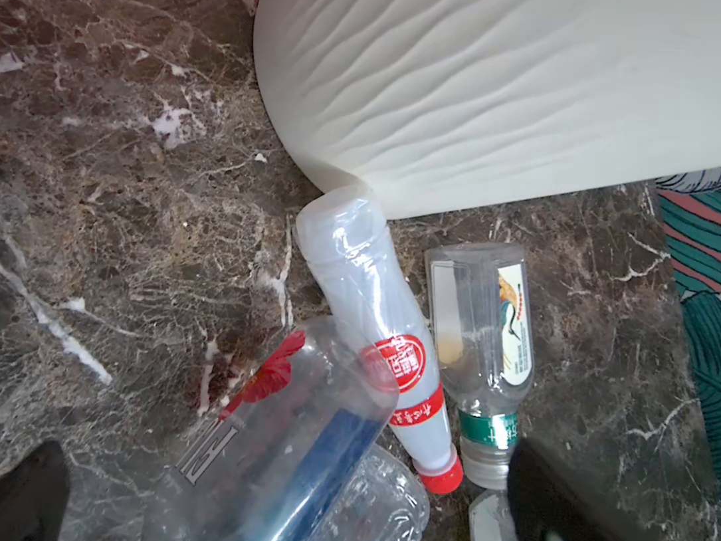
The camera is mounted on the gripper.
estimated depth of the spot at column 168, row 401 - 0.244 meters
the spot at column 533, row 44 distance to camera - 0.170 meters
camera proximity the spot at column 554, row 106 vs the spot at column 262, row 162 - the spot at column 554, row 106
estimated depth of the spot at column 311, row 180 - 0.316 meters
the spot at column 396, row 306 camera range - 0.283 meters
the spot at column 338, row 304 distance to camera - 0.281 meters
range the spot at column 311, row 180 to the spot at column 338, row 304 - 0.089 meters
